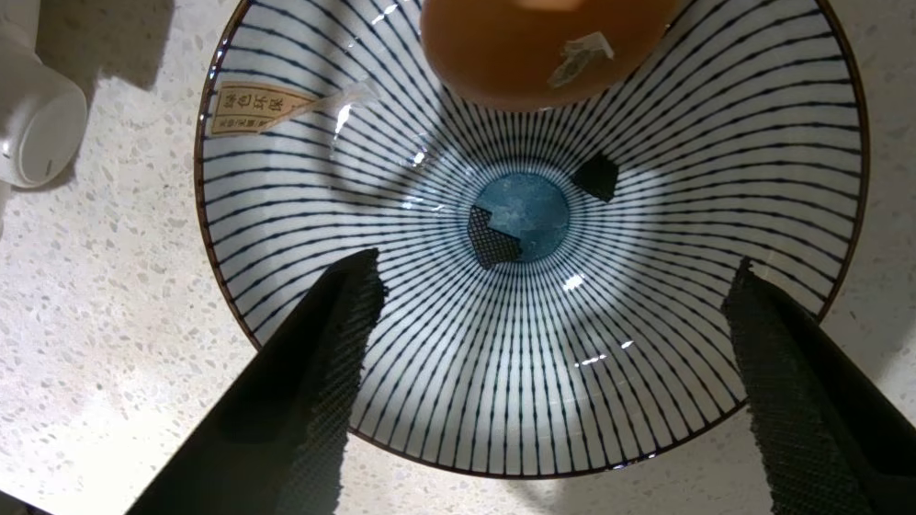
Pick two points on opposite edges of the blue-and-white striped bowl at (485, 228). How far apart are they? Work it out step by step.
True size ≈ 18.0 cm
Edges: (202, 228), (858, 228)
Apparent size = 858 - 202 = 656 px
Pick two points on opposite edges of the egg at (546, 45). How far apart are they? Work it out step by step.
True size ≈ 5.1 cm
Edges: (423, 45), (656, 45)
Apparent size = 656 - 423 = 233 px
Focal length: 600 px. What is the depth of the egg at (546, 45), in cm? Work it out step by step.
Distance from the camera = focal length * true size / apparent size = 600 * 5.1 / 233 = 13.1 cm
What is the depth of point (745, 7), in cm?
14.6
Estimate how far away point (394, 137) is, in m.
0.177
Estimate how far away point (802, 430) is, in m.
0.089
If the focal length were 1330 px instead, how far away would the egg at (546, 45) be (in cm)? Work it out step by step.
Distance from the camera = focal length * true size / apparent size = 1330 * 5.1 / 233 = 29.1 cm
